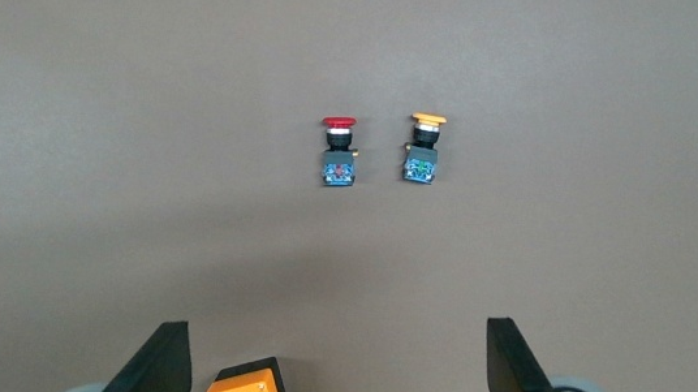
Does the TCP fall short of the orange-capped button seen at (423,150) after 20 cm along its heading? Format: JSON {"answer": true}
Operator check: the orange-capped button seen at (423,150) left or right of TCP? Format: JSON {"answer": "right"}
